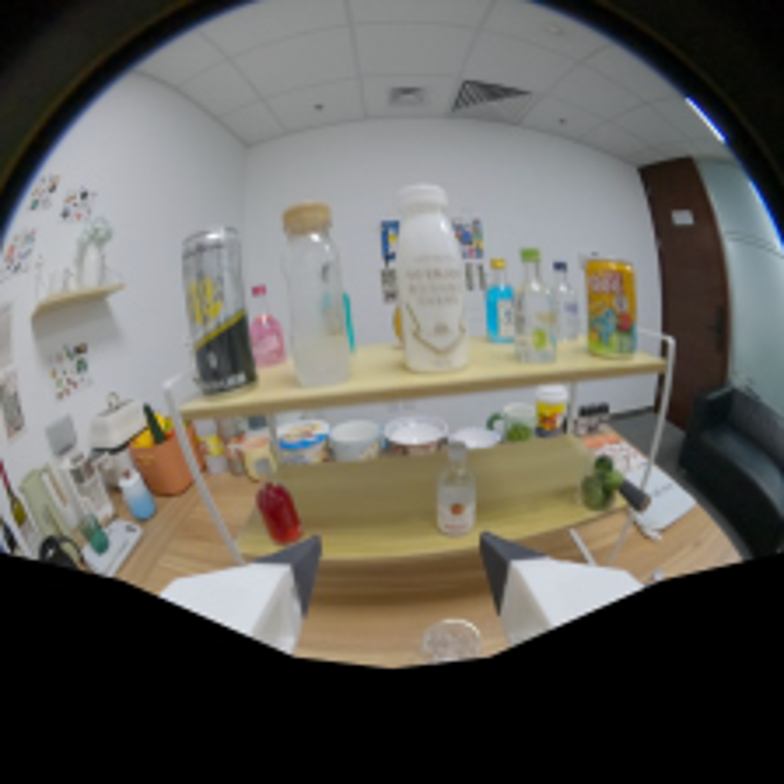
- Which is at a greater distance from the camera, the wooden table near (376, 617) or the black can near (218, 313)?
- the wooden table
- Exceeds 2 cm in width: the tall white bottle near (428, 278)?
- yes
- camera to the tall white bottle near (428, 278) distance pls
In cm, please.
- 20.8 cm
